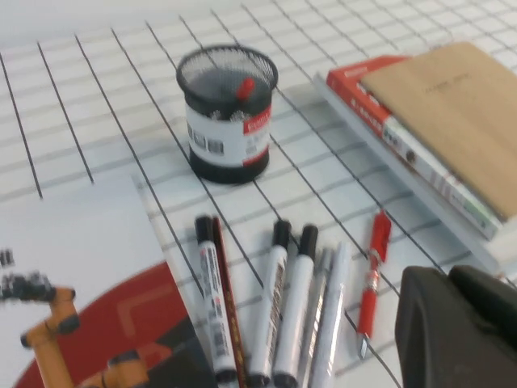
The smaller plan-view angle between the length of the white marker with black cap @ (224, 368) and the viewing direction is 13 deg.
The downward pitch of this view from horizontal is 47 deg.
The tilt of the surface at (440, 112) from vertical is 86 deg.
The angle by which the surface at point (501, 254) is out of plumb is 78 deg.
